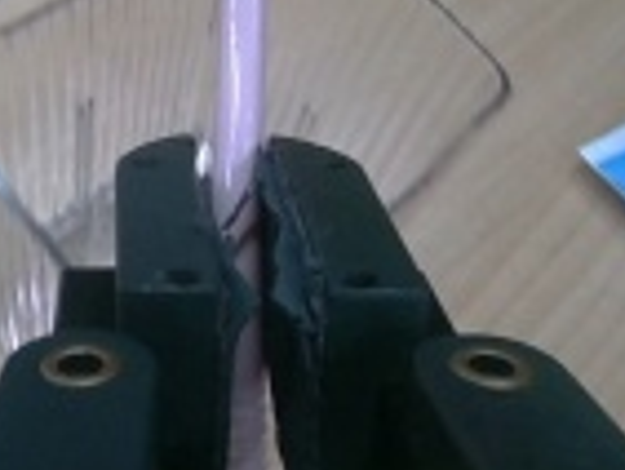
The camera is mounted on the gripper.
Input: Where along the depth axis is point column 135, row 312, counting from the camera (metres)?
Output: That's 0.083 m.
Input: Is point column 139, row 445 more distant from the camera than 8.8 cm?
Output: No
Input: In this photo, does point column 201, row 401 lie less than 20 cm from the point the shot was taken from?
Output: Yes
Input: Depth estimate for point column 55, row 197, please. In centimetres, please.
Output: The depth is 28.3 cm.
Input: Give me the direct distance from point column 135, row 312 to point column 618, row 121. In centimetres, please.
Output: Looks like 31.8 cm.
